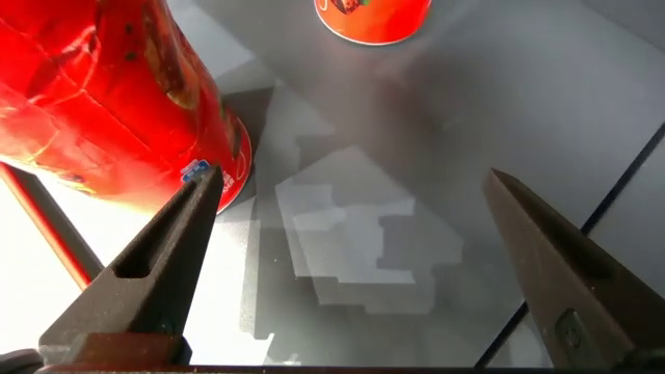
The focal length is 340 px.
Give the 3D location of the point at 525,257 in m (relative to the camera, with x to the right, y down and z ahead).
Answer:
(0.056, 0.020, 0.098)

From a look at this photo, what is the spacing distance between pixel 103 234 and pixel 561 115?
0.821 ft

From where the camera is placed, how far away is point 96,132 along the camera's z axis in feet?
0.289

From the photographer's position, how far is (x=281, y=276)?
6.18 inches

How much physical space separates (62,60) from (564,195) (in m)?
0.208

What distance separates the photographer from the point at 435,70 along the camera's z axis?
199 mm

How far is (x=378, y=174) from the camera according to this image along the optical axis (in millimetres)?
176

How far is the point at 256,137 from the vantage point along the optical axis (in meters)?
0.182

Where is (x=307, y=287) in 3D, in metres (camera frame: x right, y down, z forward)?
(-0.011, 0.046, 0.155)

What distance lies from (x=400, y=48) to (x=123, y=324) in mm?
196

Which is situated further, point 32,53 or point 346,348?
point 346,348

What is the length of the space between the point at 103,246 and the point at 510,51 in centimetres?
24.8

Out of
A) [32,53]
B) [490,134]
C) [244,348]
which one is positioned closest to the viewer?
[32,53]

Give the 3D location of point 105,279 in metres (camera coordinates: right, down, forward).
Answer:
(-0.051, 0.021, 0.075)

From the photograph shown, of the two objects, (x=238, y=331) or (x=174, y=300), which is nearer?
(x=174, y=300)

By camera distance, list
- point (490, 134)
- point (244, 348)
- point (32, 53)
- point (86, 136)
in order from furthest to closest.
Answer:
point (490, 134), point (244, 348), point (86, 136), point (32, 53)

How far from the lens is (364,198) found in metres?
0.171

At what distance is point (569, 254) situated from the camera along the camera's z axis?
0.086m

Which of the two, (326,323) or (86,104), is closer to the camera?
(86,104)

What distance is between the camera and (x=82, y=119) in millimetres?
83

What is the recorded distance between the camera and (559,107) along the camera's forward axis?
0.192m

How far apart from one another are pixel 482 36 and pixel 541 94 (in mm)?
50

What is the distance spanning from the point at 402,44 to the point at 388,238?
12.0 centimetres
